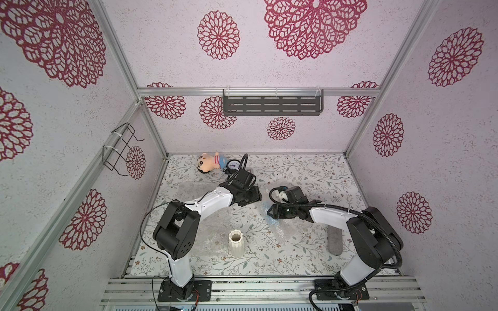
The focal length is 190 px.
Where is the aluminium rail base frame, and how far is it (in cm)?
(117, 290), 76.8 cm
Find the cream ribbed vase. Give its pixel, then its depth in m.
(236, 248), 0.732 m
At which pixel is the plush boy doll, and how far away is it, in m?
(205, 163), 1.089 m
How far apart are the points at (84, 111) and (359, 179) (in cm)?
136.5
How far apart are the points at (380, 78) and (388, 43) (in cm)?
15.0
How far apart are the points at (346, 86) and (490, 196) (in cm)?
66.7
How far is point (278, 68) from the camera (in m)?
0.883
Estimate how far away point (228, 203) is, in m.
0.653
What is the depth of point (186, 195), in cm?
104.4
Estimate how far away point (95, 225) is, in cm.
71.3
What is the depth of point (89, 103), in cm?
68.3
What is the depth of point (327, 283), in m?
0.768
